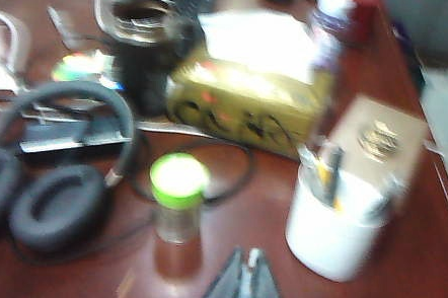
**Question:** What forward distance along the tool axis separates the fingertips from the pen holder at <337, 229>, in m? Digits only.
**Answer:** 0.249

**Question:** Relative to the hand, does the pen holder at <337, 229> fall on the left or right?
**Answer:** right

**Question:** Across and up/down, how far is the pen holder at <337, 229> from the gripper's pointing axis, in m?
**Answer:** 0.051 to the right, 0.253 down

